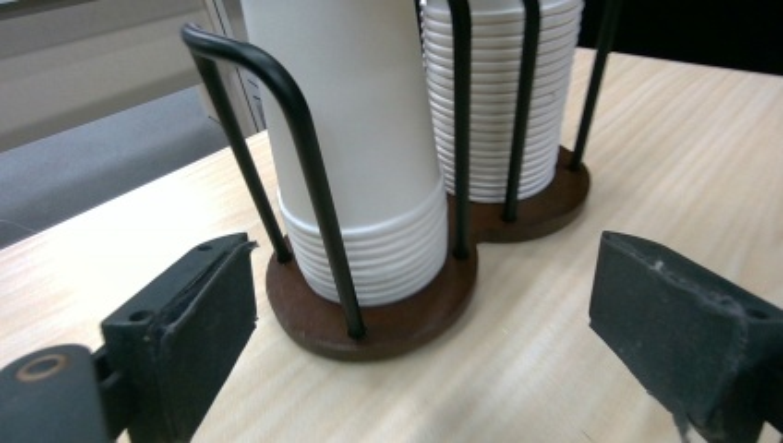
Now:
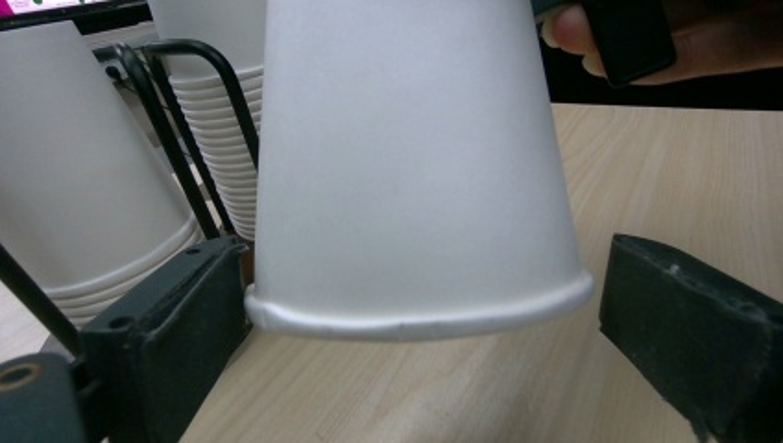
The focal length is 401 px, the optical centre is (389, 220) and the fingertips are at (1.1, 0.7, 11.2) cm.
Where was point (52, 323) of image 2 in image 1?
[335, 266]
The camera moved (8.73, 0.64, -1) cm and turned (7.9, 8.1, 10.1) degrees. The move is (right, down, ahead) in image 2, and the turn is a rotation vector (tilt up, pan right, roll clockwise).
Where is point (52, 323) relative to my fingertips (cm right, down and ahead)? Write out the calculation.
Match in image 1: (335, 266)
Lens distortion: small
Corrected for the turn = (335, 266) rotated by (-7.9, -8.1, -10.1) degrees = (288, 340)
Parallax in x = 288 - 52 = 236 px
Pixels from centre = 288 - 389 = -101 px
Depth = (focal length · move right - pixels from centre · move ahead) / parallax = (401 · 8.73 - (-101) · (-1)) / 236 = (3500.73 - 101) / 236 = 3399.73 / 236 = 14.4 cm
Right of the camera = (x - centre x) · depth / focal length = (52 - 389) · 14.4 / 401 = -12.1 cm
Down from the camera = (y - centre y) · depth / focal length = (323 - 220) · 14.4 / 401 = 3.7 cm
From the fingertips = (right, down, depth) - fingertips = (-12.1, 3.7, 14.4) - (1.1, 0.7, 11.2) = (-13.2, 3.0, 3.2) cm
Between the fingers? no
